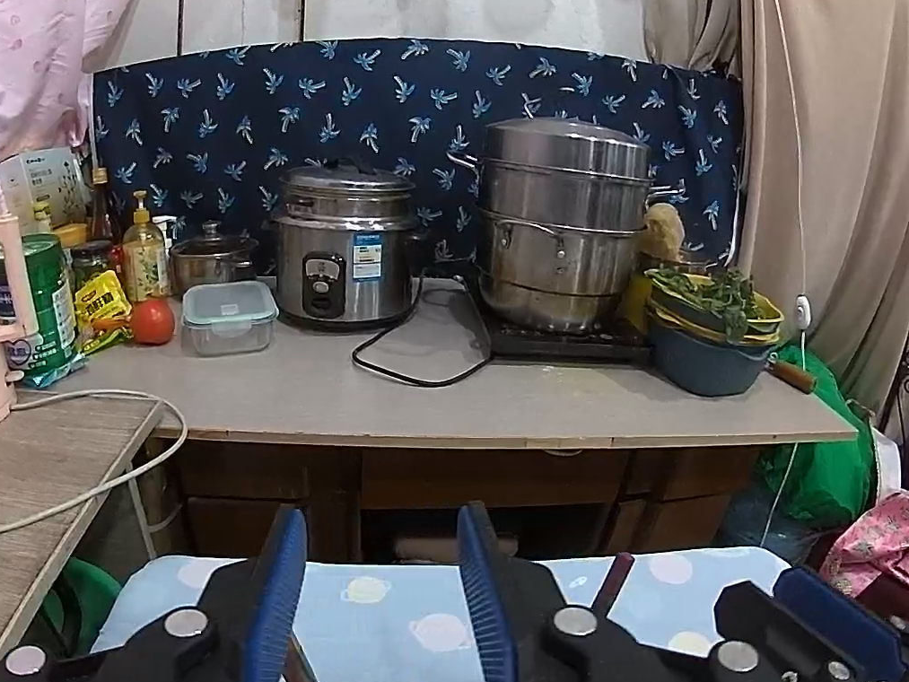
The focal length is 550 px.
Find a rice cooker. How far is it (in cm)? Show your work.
Pixel: (345, 257)
Opposite edges: (338, 331), (346, 167)
Span in the image = √((346 - 338)² + (331 - 167)²) = 164 px
Actual span ≈ 26.8 cm
Distance = focal length × actual span / span in the image = 550 × 26.8 / 164 = 89.9 cm
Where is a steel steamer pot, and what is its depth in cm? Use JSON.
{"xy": [567, 221], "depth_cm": 74.5}
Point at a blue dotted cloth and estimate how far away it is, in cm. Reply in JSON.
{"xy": [396, 633], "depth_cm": 41.6}
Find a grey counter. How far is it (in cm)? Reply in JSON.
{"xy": [467, 402], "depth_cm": 71.6}
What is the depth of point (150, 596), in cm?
44.2
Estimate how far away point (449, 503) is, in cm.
80.0
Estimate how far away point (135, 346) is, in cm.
85.2
